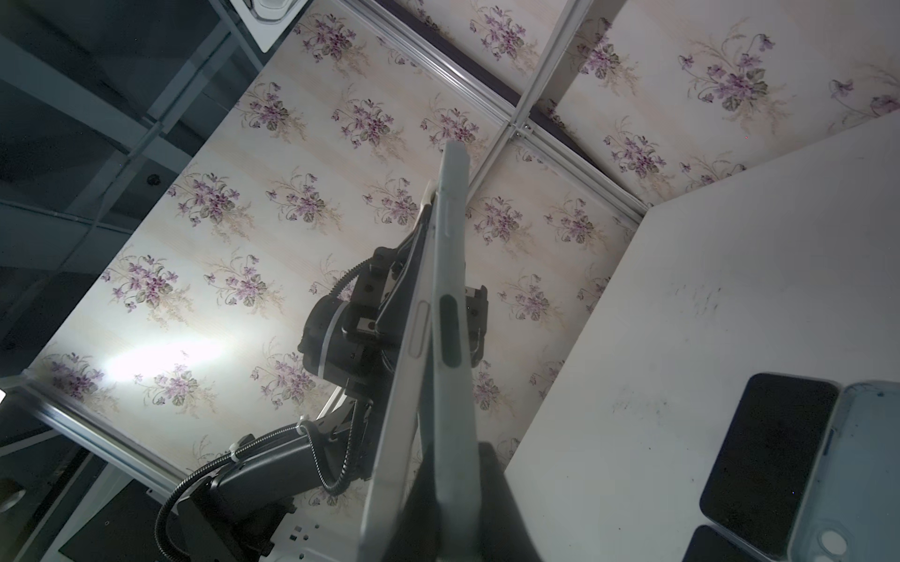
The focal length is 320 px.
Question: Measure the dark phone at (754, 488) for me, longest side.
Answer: Approximately 145 millimetres

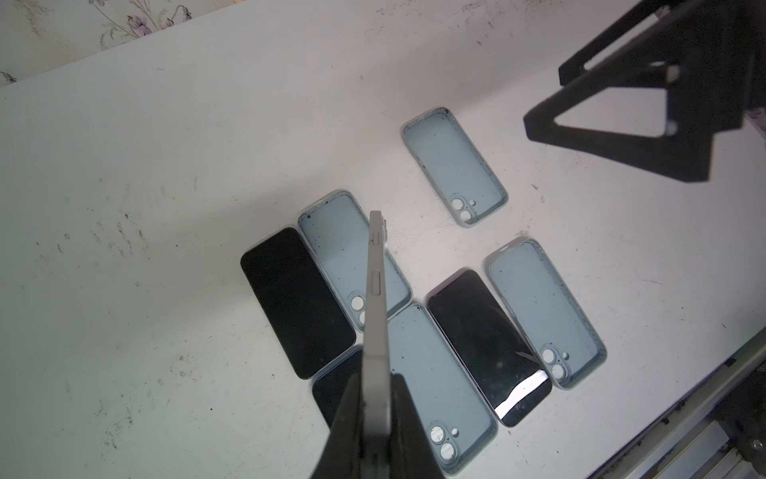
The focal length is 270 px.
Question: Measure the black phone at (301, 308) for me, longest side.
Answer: Approximately 146 millimetres

